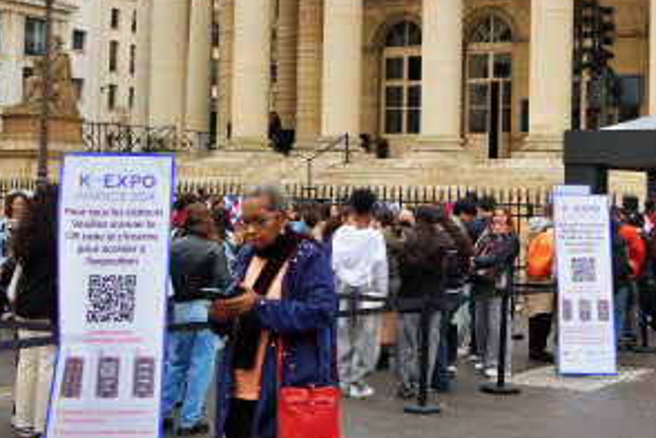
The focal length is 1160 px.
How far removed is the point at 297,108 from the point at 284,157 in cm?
525

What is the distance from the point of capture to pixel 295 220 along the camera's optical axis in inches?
522

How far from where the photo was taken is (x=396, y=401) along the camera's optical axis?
35.3 feet

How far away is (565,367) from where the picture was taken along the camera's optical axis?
11956mm

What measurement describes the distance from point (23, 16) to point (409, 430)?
63.9 m

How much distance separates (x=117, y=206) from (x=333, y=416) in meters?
2.43

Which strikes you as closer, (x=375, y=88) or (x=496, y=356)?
(x=496, y=356)

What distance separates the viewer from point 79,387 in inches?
272

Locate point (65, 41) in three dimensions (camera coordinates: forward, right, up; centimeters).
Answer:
(7141, -1583, 1081)

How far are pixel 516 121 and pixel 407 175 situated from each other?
765 cm

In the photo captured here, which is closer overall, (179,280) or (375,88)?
(179,280)

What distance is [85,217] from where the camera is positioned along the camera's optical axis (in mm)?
6862

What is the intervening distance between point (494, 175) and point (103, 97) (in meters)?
50.9

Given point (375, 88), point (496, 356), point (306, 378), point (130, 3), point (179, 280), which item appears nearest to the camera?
point (306, 378)

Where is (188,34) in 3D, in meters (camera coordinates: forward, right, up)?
(38.76, -4.62, 6.14)

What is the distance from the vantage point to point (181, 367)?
9393mm

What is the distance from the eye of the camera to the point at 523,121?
3515cm

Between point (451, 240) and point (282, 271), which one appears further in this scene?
point (451, 240)

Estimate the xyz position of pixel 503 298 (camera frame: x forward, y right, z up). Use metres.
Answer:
(11.06, 1.68, -0.76)

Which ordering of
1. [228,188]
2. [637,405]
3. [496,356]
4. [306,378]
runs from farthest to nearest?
[228,188], [496,356], [637,405], [306,378]

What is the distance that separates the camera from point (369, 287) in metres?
11.1

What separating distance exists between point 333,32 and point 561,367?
2112 cm

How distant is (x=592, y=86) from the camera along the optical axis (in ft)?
65.6
